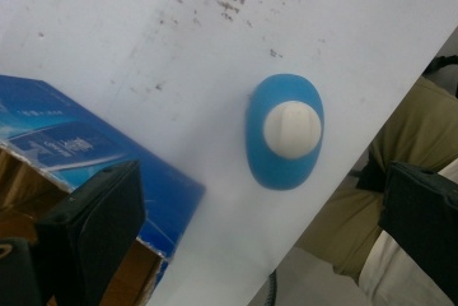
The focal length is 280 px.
**Question:** Taking the camera as the origin, where is the bottle? Express it as x, y, z in cm along x forward, y right, z down.
**Answer:** 15.3, 2.9, -0.8

